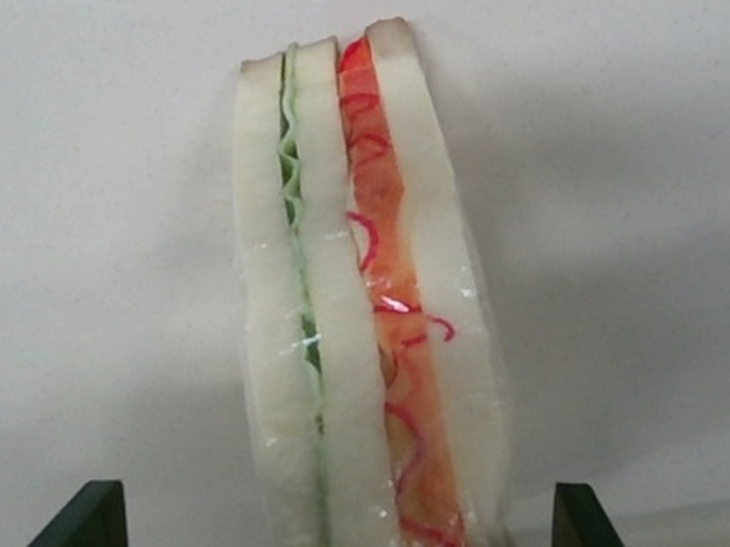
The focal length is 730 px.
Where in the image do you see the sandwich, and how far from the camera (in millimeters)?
(368, 344), 143 millimeters

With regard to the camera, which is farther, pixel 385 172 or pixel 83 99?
pixel 83 99

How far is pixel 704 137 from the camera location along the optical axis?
0.200m

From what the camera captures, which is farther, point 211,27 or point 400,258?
point 211,27

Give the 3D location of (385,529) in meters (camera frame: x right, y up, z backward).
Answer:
(0.004, -0.048, -0.137)

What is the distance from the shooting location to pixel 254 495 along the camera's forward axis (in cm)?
23.7

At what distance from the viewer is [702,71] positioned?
194mm

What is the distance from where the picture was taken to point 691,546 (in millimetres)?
246

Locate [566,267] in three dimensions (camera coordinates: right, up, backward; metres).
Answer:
(0.060, 0.002, -0.213)

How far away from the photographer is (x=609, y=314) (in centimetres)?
21.8

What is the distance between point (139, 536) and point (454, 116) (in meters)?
0.169

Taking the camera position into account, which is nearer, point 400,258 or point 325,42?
point 400,258

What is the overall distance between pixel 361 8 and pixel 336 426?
111mm

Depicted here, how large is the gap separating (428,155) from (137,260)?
9.8 cm

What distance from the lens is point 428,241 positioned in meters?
0.150

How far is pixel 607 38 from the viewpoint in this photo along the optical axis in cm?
19.2

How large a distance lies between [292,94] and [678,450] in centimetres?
16.8

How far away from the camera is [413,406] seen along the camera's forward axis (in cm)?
14.1
